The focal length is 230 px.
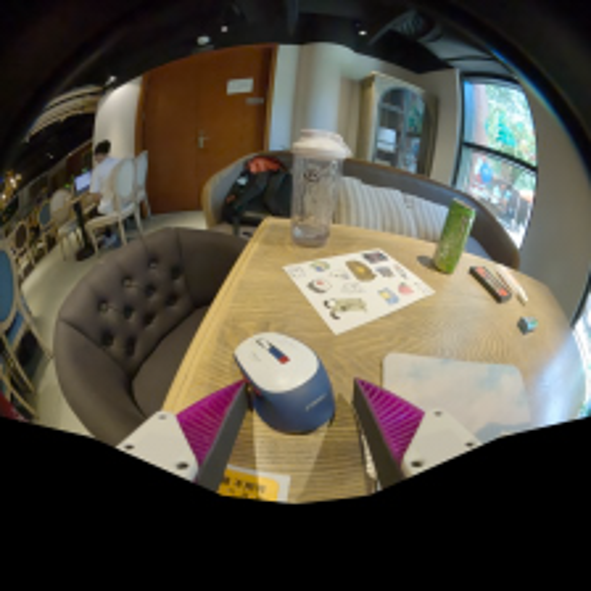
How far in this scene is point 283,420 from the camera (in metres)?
0.152

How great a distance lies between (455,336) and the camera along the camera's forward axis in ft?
0.877

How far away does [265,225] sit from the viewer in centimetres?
51.0

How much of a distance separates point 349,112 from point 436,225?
2042 mm

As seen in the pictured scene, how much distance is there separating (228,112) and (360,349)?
10.387 ft

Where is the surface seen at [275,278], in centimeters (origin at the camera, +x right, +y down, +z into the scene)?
(-3.1, -2.5, 34.8)

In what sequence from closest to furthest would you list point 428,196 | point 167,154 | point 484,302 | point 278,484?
point 278,484 → point 484,302 → point 428,196 → point 167,154

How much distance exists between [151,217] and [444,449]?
147.37 inches

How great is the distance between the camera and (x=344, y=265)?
0.389 meters

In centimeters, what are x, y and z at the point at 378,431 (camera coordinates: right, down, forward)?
(4.0, 6.5, 9.1)

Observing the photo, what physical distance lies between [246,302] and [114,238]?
2.996m

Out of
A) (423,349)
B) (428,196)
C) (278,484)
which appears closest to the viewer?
(278,484)

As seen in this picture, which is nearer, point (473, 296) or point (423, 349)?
point (423, 349)

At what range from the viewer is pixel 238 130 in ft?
7.584

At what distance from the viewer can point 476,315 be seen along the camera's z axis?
0.305 meters

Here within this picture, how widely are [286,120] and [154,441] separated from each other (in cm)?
303.5

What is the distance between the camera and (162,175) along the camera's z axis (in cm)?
256.5

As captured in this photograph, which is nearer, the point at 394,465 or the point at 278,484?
the point at 394,465

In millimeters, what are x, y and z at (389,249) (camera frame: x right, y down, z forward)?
(198, -97, 457)

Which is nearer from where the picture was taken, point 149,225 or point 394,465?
point 394,465

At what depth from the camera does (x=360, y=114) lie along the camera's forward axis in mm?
2021

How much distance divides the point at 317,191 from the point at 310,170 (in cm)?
3.9

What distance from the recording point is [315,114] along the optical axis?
2081 mm
